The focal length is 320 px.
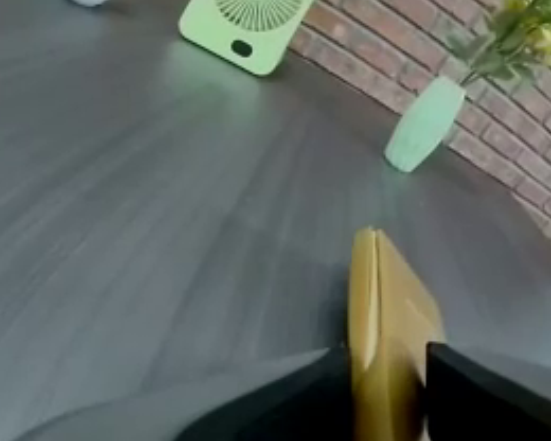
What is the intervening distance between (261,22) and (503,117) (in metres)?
0.570

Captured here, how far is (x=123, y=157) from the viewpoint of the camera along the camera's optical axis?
0.194 m

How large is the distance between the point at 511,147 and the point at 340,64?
45.8cm

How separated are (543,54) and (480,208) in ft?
0.823

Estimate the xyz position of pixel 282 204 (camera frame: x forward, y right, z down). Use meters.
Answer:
(0.224, 0.005, -0.011)

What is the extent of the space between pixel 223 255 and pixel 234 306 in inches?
1.18

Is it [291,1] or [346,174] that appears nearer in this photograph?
[346,174]

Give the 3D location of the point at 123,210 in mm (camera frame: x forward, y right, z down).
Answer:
(167, -76, -4)

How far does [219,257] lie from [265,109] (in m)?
0.211

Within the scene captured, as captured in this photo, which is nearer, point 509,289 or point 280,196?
point 280,196

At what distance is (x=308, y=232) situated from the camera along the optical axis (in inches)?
8.38

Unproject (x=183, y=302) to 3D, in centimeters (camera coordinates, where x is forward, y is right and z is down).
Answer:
(14.4, -4.0, 3.5)

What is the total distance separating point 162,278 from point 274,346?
57mm

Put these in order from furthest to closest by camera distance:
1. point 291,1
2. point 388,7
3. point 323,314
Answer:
1. point 388,7
2. point 291,1
3. point 323,314

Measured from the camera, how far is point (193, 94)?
0.288m

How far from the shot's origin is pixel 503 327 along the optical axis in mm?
207

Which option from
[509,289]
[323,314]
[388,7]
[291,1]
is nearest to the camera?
[323,314]

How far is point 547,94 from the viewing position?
508mm

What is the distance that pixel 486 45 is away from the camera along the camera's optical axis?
255 millimetres

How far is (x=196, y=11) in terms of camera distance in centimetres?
36.7

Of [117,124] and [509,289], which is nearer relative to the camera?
[117,124]

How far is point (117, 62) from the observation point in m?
0.271

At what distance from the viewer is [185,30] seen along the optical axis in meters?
0.375
